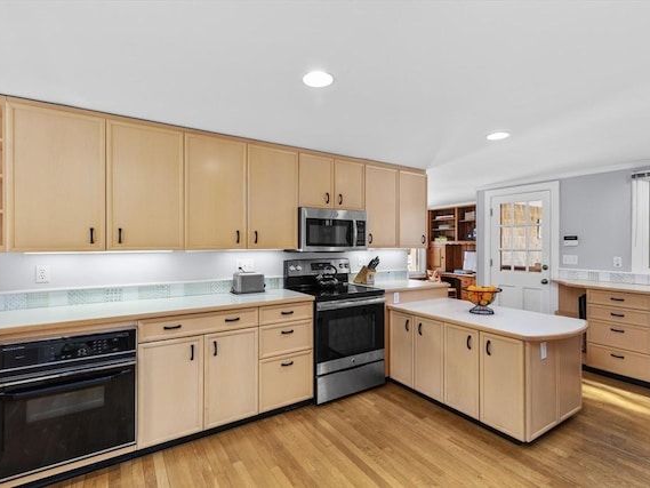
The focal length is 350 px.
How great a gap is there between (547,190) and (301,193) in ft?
10.9

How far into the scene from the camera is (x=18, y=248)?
2205 millimetres

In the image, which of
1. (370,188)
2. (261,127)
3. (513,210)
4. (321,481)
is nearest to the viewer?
(321,481)

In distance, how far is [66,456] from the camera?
2040 mm

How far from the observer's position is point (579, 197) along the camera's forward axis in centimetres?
419

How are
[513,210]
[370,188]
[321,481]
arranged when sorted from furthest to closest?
[513,210] → [370,188] → [321,481]

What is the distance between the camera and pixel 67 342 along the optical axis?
204 centimetres

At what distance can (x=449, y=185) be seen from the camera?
5320 millimetres

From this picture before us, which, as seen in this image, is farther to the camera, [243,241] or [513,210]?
[513,210]

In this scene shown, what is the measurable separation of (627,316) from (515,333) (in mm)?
2062

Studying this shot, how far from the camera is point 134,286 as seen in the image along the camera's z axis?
2747 mm

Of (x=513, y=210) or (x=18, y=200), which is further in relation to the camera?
(x=513, y=210)

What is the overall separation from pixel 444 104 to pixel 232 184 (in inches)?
67.9

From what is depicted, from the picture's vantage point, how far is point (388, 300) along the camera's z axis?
344cm

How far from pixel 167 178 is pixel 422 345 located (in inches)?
97.3

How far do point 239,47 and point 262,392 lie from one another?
2311 mm

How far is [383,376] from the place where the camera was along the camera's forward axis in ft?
11.0

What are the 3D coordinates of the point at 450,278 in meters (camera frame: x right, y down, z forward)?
(2.59, 0.71, 7.24)

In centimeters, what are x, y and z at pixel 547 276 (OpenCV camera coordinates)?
(284, 41, 445)

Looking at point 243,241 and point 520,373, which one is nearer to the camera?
point 520,373

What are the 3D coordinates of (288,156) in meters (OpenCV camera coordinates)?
(-0.33, -0.80, 3.22)

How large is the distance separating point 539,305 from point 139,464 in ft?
15.0

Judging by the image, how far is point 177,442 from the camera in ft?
7.88
